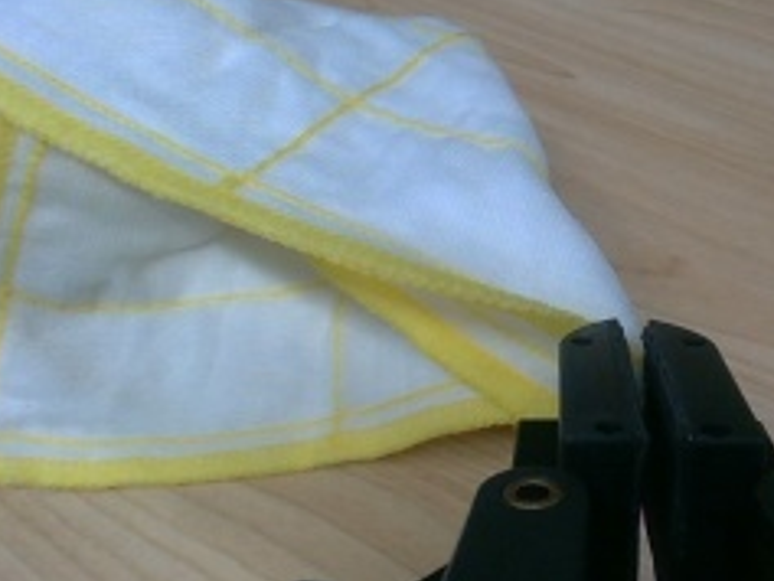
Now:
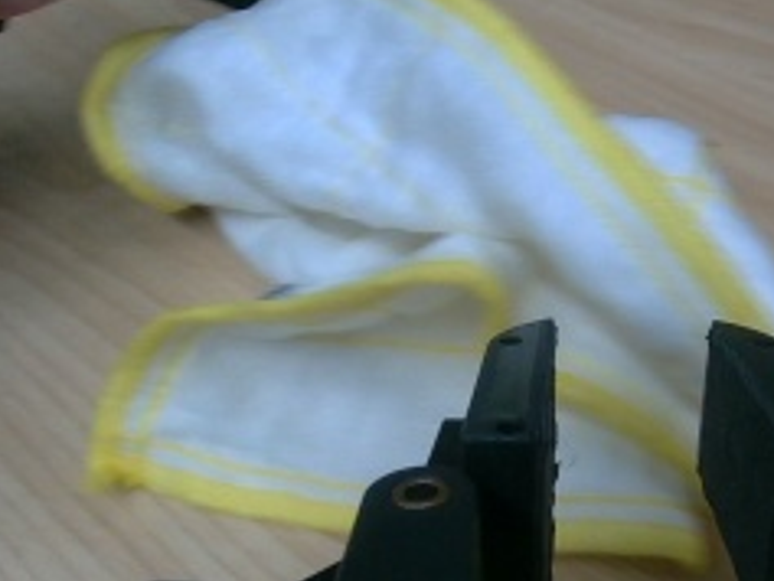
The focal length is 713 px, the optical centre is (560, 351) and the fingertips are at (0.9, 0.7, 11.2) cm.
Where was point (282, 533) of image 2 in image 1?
[138, 498]
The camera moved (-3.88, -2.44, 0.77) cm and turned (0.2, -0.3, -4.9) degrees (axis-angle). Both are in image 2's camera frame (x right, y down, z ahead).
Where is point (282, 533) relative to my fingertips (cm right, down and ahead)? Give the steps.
Match in image 1: (138, 498)
Lens distortion: small
Corrected for the turn = (138, 498) rotated by (-0.2, 0.3, 4.9) degrees = (132, 464)
Parallax in x = 132 - 282 = -150 px
Pixels from centre = 132 - 560 = -428 px
Depth = (focal length · move right - pixels from centre · move ahead) / parallax = (713 · (-3.88) - (-428) · 0.77) / (-150) = (-2766.44 - (-329.56)) / (-150) = -2436.88 / (-150) = 16.2 cm
Right of the camera = (x - centre x) · depth / focal length = (282 - 560) · 16.2 / 713 = -6.3 cm
Down from the camera = (y - centre y) · depth / focal length = (533 - 351) · 16.2 / 713 = 4.1 cm
Offset = (right, down, depth) - fingertips = (-6.3, 4.1, 16.2) - (0.9, 0.7, 11.2) = (-7.2, 3.4, 5.0) cm
Is that point where the fingertips would close? no
